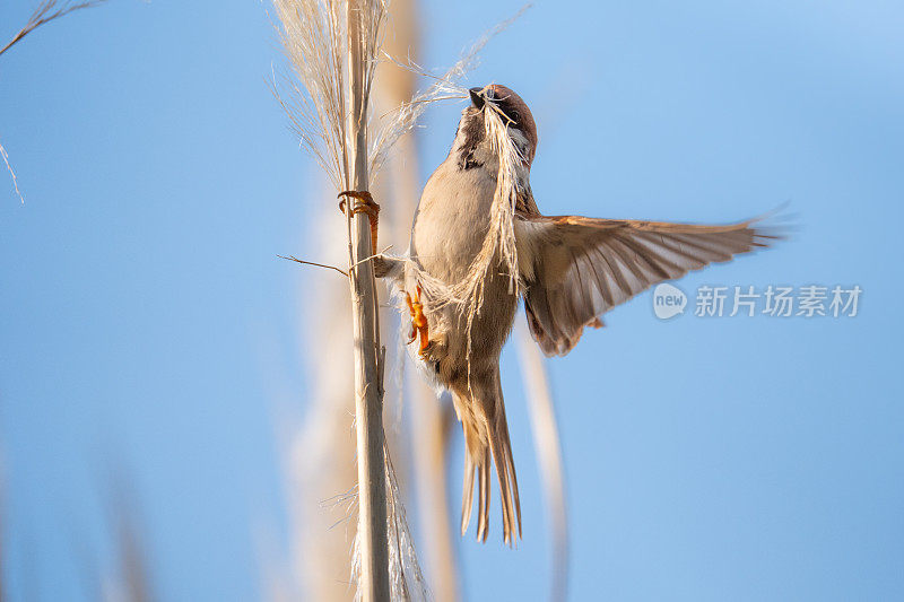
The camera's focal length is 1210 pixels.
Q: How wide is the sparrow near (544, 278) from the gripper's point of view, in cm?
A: 5.9
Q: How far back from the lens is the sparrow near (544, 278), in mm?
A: 355
